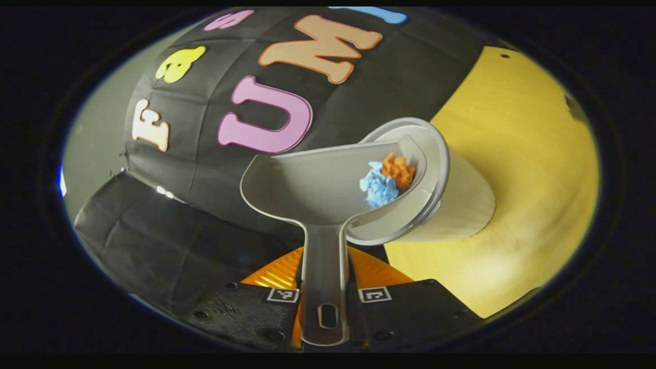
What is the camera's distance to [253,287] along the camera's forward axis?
6.9cm

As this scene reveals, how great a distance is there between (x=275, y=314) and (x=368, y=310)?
0.036 m

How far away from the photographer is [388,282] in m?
0.082

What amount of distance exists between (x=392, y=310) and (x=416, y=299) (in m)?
0.013

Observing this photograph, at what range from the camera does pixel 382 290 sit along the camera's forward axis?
6.7 cm

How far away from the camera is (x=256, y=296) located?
62mm

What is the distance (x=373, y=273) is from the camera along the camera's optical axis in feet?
0.301

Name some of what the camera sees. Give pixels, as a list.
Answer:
- grey dustpan (312, 183)
- blue paper wad (377, 186)
- orange paper wad (399, 168)
- white ribbed garbage bin (454, 194)

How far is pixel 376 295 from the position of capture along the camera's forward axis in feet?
0.209

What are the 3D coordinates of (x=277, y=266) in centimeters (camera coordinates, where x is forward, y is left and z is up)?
(9.9, 3.2, -5.8)

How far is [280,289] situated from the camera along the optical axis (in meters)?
0.069

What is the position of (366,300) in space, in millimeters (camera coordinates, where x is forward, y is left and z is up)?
(61, -16, -56)

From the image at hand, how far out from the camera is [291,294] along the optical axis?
66mm
